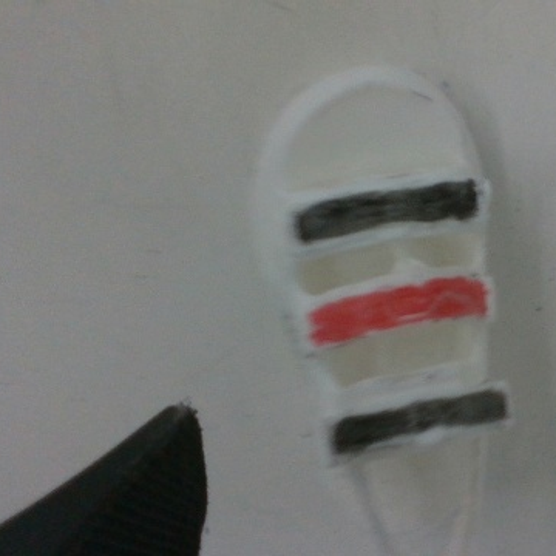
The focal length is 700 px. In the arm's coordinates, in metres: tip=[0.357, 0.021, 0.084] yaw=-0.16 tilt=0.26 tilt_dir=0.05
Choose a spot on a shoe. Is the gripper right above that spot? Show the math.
Shoe: pixel (389, 317)
Spot straight below the gripper: (375, 399)
Error right in the image ≈ 0.003 m
Error up in the image ≈ 0.017 m
Image right, in the arm's axes = (cos(yaw), sin(yaw)) = (cos(-0.16), sin(-0.16)) = (0.987, -0.159)
Image up, in the arm's axes = (-sin(yaw), cos(yaw)) = (0.159, 0.987)
Move = error right × image right + error up × image up = 0.003 × (0.987, -0.159) + 0.017 × (0.159, 0.987) = (0.006, 0.016) m
Target = tip + move = (0.357, 0.021) + (0.006, 0.016) = (0.363, 0.037) m
Distance to move = √(0.006² + 0.016²) = 0.017 m
Lined up (within 0.02 m)? 0.017 < 0.02, so yes
